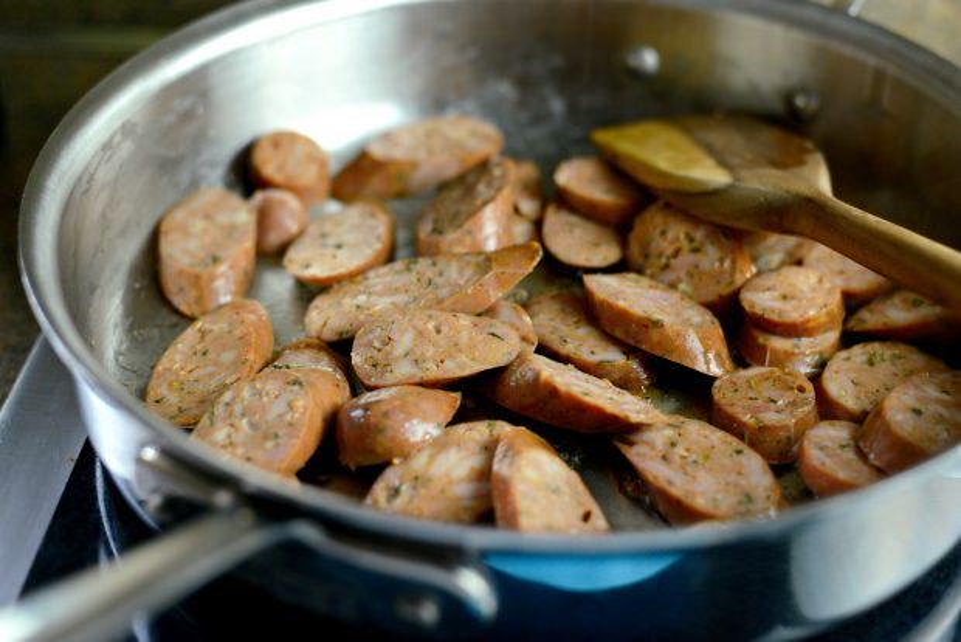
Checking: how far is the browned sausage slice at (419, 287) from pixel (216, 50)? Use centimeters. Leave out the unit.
9.2
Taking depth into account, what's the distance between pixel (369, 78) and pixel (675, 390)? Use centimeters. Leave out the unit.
14.5
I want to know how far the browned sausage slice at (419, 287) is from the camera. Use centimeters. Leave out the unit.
45.8
